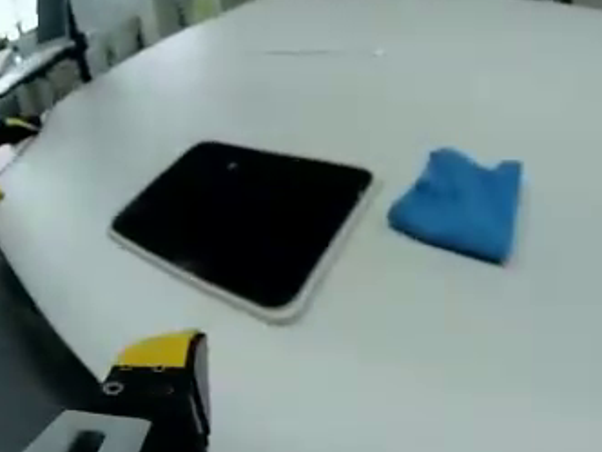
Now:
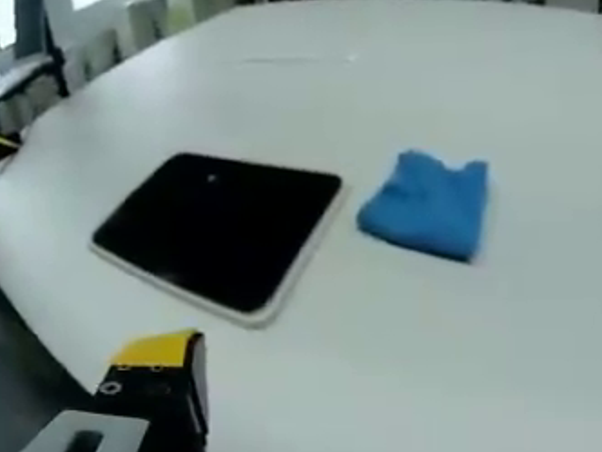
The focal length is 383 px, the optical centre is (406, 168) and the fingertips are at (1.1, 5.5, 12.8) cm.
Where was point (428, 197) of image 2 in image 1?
[460, 196]
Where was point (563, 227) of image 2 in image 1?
[593, 232]
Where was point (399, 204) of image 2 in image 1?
[431, 202]
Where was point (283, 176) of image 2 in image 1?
[311, 169]
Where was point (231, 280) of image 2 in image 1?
[257, 274]
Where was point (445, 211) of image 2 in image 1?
[477, 211]
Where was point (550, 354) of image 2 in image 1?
[576, 361]
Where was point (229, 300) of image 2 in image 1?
[254, 294]
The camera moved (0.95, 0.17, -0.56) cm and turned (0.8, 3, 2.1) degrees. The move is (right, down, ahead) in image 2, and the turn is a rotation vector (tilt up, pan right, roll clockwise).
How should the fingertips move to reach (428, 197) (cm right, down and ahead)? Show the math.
Match in image 1: (460, 196)
Lens distortion: small
Without the rotation = (460, 196) rotated by (-0.8, -3, -2.1) degrees = (441, 200)
Parallax in x = 441 − 428 = 13 px
Pixels from centre = 441 − 406 = 35 px
Depth = (focal length × move right − pixels from centre × move ahead) ÷ parallax = (383 × 0.95 − 35 × (-0.56)) ÷ 13 = (363.85 − (-19.6)) ÷ 13 = 383.45 ÷ 13 = 29.5 cm
Right of the camera = (x − centre x) × depth ÷ focal length = (428 − 406) × 29.5 ÷ 383 = 1.7 cm
Down from the camera = (y − centre y) × depth ÷ focal length = (197 − 168) × 29.5 ÷ 383 = 2.2 cm
Offset = (right, down, depth) − fingertips = (1.7, 2.2, 29.5) − (1.1, 5.5, 12.8) = (0.6, -3.3, 16.7) cm
Between the fingers? no
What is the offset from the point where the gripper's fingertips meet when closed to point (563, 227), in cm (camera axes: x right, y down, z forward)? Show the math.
Match in image 1: (593, 232)
Lens distortion: too large to triangulate
Depth ≈ 28.7 cm
Right of the camera ≈ 12.6 cm
Down from the camera ≈ 4.8 cm
Offset = (right, down, depth) − fingertips = (12.6, 4.8, 28.7) − (1.1, 5.5, 12.8) = (11.5, -0.7, 15.9) cm
Between the fingers? no
